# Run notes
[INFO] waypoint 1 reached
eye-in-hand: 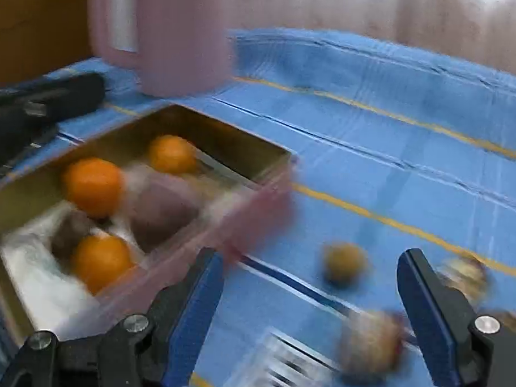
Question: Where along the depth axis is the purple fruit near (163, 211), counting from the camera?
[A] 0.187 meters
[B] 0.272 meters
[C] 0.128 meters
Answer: A

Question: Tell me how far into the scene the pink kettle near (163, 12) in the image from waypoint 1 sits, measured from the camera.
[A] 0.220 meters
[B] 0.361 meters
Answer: B

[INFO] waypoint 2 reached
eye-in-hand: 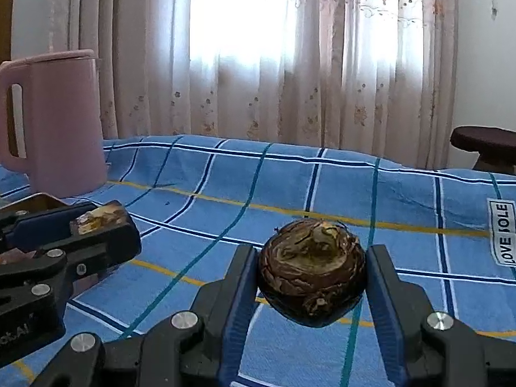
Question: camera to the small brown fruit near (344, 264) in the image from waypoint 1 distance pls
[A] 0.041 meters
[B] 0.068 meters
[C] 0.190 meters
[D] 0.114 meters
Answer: C

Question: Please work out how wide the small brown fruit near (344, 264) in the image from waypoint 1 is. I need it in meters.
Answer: 0.025 meters

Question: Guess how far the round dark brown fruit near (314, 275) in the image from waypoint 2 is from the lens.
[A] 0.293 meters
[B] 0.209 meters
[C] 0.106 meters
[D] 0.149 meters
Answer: C

